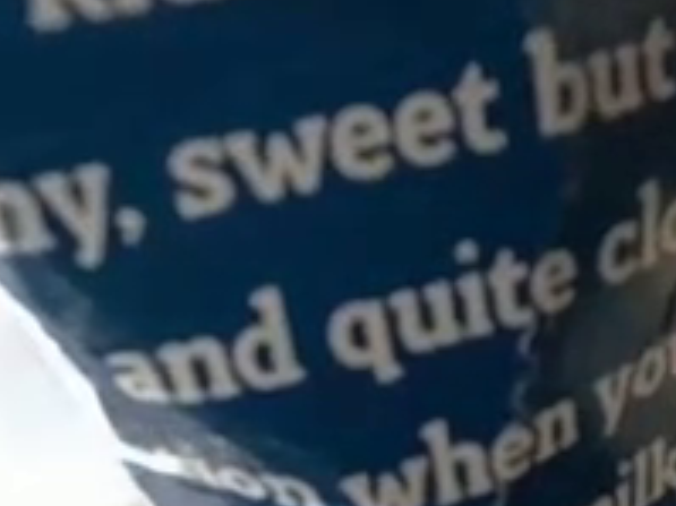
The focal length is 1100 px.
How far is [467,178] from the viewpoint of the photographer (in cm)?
4.7

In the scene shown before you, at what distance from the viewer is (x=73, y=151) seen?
0.046 metres

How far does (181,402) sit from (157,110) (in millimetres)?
14

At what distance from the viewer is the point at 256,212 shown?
0.047 meters

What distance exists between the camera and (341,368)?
0.049 m

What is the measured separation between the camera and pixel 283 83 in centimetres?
4.5

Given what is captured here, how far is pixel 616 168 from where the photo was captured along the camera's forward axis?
0.162 ft

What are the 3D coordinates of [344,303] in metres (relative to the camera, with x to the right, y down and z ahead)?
(0.000, 0.002, 0.048)

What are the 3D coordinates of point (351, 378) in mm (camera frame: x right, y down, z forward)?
(1, 6, 50)

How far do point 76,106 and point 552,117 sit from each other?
1.9cm

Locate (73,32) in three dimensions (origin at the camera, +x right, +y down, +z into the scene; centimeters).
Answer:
(-1.0, -0.8, 4.4)

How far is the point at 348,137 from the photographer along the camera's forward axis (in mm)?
46

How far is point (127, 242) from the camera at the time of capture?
0.155ft

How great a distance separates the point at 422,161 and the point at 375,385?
0.011 m

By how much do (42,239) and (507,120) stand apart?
0.020 m

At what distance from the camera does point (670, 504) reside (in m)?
0.058
